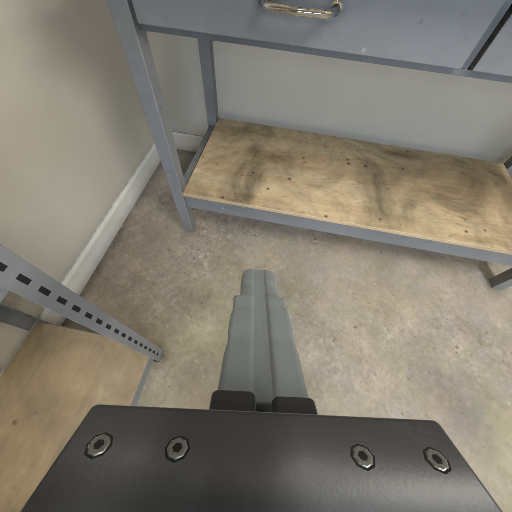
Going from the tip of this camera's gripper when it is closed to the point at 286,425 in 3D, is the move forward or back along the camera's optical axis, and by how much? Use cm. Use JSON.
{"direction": "back", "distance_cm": 11.4}

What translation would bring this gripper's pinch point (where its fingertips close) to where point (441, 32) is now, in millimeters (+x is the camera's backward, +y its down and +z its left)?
(-255, -405, -321)

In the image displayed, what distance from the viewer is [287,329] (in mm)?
103

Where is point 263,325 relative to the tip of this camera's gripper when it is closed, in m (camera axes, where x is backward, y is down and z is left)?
(0.062, 0.013, -0.002)

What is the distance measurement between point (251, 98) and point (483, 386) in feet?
4.751

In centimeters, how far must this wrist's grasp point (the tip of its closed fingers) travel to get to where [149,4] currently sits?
61.4

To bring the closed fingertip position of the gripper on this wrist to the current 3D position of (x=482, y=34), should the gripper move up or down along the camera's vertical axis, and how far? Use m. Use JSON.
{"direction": "up", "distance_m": 0.395}

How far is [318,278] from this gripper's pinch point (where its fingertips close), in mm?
900

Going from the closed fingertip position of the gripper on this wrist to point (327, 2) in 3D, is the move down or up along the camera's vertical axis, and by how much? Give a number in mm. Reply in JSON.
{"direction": "up", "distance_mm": 452}

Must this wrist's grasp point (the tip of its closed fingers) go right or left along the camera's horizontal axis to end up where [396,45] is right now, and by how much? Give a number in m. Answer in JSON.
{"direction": "right", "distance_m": 0.257}

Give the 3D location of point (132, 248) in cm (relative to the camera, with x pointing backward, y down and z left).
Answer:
(-105.3, -3.2, 53.4)

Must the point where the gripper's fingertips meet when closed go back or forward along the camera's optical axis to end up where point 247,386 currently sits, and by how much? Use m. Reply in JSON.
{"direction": "back", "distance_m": 0.093}

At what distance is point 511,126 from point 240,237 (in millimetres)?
1225

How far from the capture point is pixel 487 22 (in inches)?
15.86

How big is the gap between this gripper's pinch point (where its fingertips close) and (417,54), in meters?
0.569

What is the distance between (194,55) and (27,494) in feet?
4.899

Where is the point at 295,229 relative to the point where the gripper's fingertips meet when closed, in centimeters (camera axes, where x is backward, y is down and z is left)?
(-98.4, -14.2, -18.5)

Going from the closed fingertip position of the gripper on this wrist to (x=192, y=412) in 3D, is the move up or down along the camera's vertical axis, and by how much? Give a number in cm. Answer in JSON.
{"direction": "down", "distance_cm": 1.8}

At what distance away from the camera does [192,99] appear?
116.6 centimetres

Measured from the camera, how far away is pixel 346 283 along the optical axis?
3.345 ft
